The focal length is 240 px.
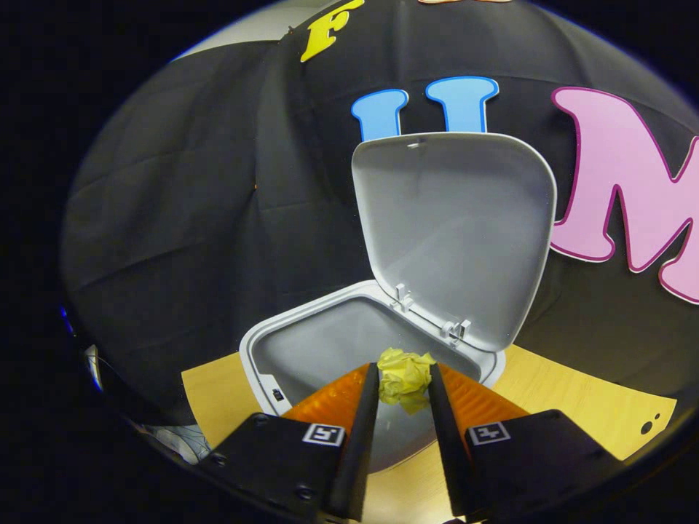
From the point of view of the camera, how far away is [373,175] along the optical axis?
0.241 meters

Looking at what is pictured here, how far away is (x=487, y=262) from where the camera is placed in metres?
0.162

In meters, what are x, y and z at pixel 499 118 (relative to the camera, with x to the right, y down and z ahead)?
(0.209, -0.252, 0.233)

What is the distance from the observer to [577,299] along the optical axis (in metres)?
0.252

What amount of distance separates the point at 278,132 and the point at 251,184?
8.87 inches

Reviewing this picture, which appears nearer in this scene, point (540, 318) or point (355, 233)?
point (540, 318)

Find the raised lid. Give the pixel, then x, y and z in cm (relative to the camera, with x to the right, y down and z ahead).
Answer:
(456, 232), at (8.9, -2.9, 18.0)

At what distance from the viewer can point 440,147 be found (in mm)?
151

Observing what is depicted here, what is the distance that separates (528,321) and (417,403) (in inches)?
16.40

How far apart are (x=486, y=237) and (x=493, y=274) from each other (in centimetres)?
3.5

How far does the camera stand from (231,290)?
2.549 feet

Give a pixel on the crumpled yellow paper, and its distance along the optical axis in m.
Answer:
(403, 373), 0.125 m

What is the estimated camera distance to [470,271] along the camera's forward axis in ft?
0.591

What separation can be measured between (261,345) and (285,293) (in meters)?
0.719

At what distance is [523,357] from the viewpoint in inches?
14.23

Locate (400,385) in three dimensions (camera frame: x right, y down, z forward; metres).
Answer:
(0.027, 0.084, 0.120)

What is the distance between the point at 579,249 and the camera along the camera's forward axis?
0.222m

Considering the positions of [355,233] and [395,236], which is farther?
[355,233]

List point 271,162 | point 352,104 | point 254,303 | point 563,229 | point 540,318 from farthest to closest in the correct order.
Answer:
point 254,303 → point 271,162 → point 352,104 → point 540,318 → point 563,229
